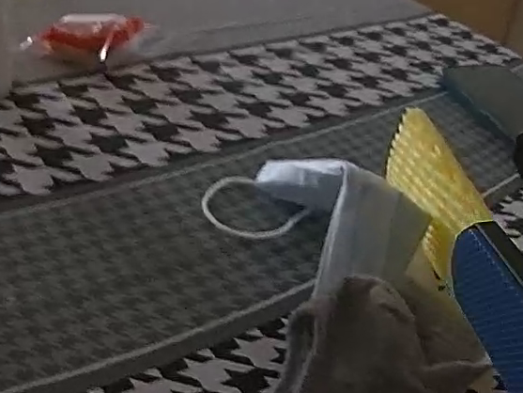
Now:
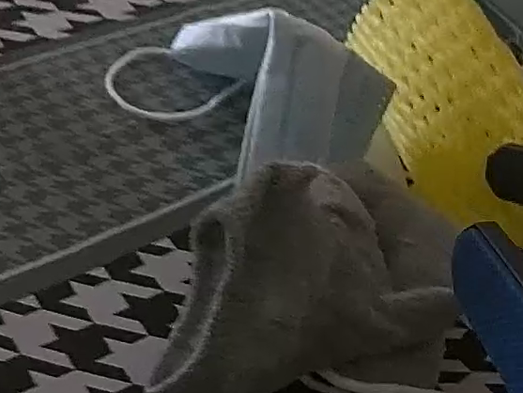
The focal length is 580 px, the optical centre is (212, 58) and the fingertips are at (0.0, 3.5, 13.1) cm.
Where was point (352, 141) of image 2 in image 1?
[399, 260]
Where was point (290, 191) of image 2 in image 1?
[357, 294]
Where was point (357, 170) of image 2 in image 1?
[402, 281]
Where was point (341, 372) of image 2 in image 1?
out of view
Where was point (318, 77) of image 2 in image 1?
[377, 214]
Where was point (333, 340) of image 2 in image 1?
out of view
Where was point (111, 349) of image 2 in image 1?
out of view
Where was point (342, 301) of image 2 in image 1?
[391, 370]
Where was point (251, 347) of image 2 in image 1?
out of view
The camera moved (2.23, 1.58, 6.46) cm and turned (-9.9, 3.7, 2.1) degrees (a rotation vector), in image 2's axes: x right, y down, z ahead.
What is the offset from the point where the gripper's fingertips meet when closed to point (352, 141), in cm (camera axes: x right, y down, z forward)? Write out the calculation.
In image 1: (399, 260)
Lens distortion: too large to triangulate
Depth by eye ≈ 17.9 cm
Right of the camera ≈ 4.5 cm
Down from the camera ≈ 2.6 cm
From the fingertips = (right, down, depth) - fingertips = (4.5, 2.6, 17.9) - (0.0, 3.5, 13.1) = (4.5, -0.9, 4.8) cm
Between the fingers? no
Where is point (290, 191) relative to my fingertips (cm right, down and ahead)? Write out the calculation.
In image 1: (357, 294)
Lens distortion: too large to triangulate
Depth by eye ≈ 14.5 cm
Right of the camera = (x - centre x) * depth / focal length = (290 - 212) * 14.5 / 580 = 1.9 cm
Down from the camera = (y - centre y) * depth / focal length = (191 - 58) * 14.5 / 580 = 3.3 cm
From the fingertips = (right, down, depth) - fingertips = (1.9, 3.3, 14.5) - (0.0, 3.5, 13.1) = (1.9, -0.2, 1.4) cm
Between the fingers? maybe
